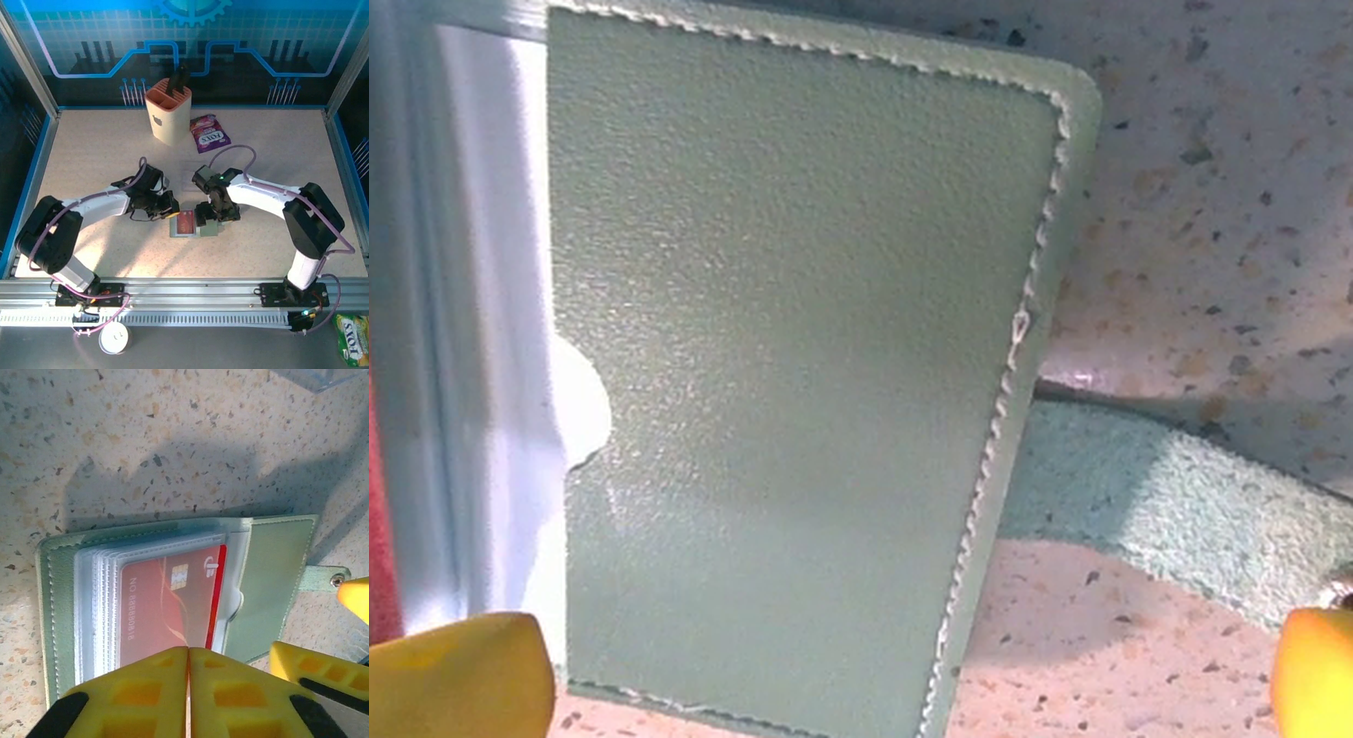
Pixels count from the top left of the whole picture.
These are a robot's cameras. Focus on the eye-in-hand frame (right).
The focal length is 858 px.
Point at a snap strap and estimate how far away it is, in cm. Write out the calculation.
Pixel: (1222, 514)
Edges: (1231, 609), (1279, 472)
Span in pixels = sqrt((1279 - 1231)^2 + (609 - 472)^2) = 145 px
True span: about 1.9 cm
Distance from the camera = focal length * true span / span in pixels = 858 * 1.9 / 145 = 11.2 cm
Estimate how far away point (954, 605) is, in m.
0.115
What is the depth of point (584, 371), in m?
0.107
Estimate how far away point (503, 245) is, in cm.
10.2
